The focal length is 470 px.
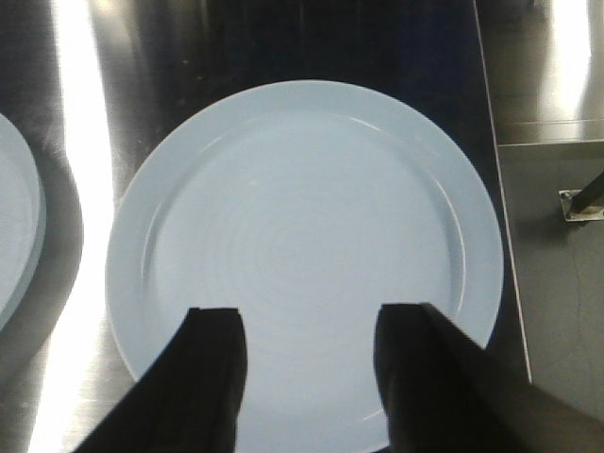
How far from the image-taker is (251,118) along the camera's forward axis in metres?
0.264

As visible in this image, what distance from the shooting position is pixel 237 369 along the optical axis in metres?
0.095

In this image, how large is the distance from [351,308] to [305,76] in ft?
0.481

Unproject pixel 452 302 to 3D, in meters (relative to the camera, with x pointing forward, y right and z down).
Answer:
(0.223, 0.073, 0.045)

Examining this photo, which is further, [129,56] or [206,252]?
[129,56]

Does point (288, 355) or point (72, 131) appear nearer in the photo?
point (288, 355)

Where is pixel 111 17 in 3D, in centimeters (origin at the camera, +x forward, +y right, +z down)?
(32.4, -13.1, -13.3)

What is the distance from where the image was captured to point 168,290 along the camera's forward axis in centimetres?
23.6

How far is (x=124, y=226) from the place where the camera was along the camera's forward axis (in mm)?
238

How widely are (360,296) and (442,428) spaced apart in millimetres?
159

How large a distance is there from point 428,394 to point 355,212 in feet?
0.556

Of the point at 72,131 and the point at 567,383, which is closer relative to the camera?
the point at 72,131

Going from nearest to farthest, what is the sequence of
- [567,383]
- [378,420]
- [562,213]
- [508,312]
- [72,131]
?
[378,420]
[508,312]
[72,131]
[567,383]
[562,213]

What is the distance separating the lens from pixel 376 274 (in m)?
0.230

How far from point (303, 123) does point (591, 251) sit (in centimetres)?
99.9

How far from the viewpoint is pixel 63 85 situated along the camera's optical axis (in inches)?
11.87

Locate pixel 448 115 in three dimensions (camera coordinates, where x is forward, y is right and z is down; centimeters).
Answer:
(26.8, 8.5, -5.4)

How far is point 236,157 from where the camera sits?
26.2 centimetres

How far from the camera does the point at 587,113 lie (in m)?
0.743

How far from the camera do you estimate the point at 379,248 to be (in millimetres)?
235

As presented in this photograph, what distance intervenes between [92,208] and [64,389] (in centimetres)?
9.6

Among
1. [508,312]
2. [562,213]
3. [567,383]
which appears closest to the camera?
[508,312]

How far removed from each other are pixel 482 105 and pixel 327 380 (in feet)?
0.577
